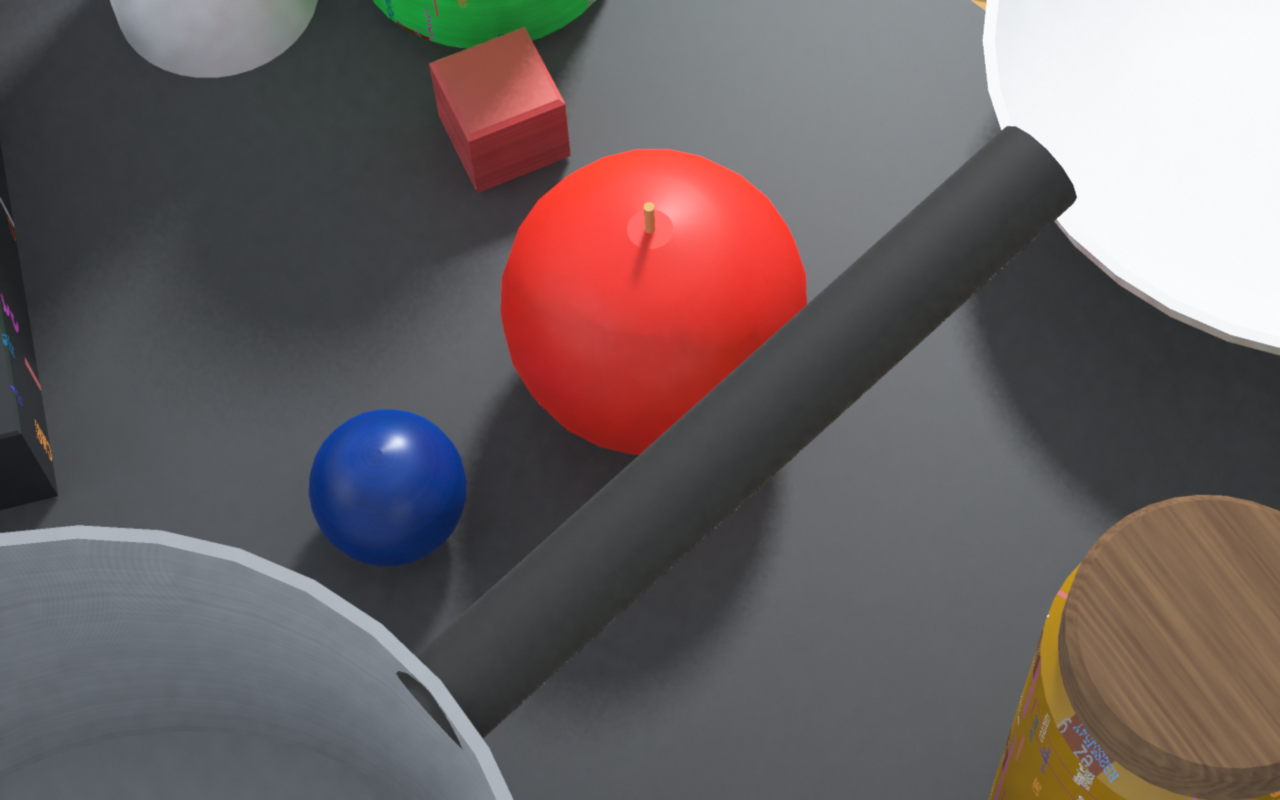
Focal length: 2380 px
Q: Looking at this photo, what's the depth of the cube seen at [501, 109] (centimeters)? Round it.
A: About 64 centimeters from the camera.
Q: Could you tell me how far apart the cube seen at [501, 109] and the point at [245, 102] really are (centimeters)? Round it.
A: My estimate is 8 centimeters.
Q: Guess how far the point at [1248, 693] is from the lens. Give it in centimeters. Round it.
A: 44 centimeters.
Q: Which is farther from the spot the photo was taken from, the point at [426, 727] or the ball seen at [387, 487]?
A: The more distant is the ball seen at [387, 487].
Q: What's the distance to the point at [235, 666] from the camera position (centimeters)? Round it.
A: The camera is 55 centimeters from the point at [235, 666].
Q: Estimate the camera's range to the point at [264, 679]. Give it in centimeters. Round it.
A: Around 55 centimeters.
Q: Depth estimate for the point at [245, 102], please. Give it in centimeters. Round it.
A: I'd say 68 centimeters.
Q: How far is it from the point at [733, 115] over to the ball seen at [387, 487] (centimeters)? Round it.
A: About 16 centimeters.
